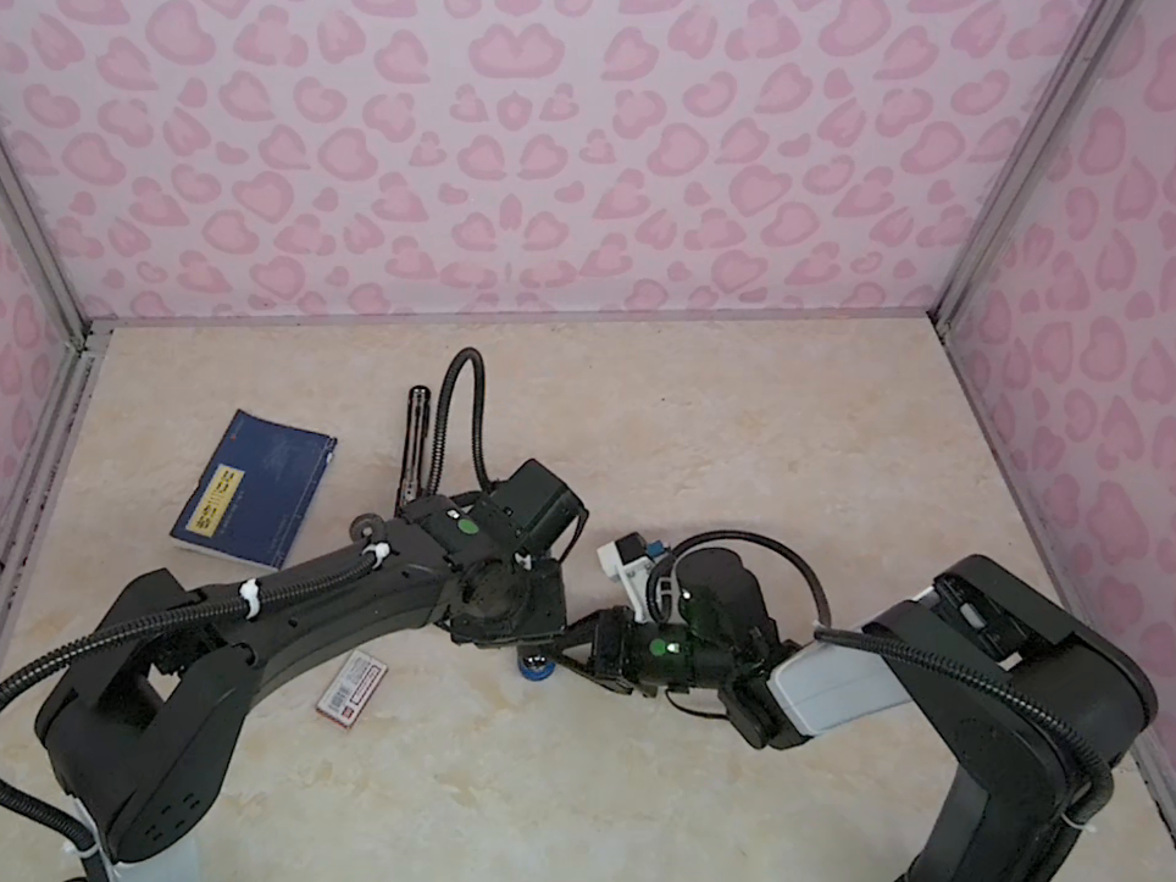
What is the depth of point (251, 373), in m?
1.193
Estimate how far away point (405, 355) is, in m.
1.193
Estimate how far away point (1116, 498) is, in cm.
97.6
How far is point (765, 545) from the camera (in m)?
0.897
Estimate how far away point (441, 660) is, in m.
0.925
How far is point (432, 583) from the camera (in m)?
0.596
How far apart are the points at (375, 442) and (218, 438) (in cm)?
18.4
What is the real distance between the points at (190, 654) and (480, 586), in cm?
20.3
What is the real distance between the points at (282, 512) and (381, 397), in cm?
20.4
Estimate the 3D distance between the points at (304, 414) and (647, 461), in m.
0.423
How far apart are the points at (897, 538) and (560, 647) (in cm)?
42.0
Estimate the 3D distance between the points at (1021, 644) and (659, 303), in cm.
75.4
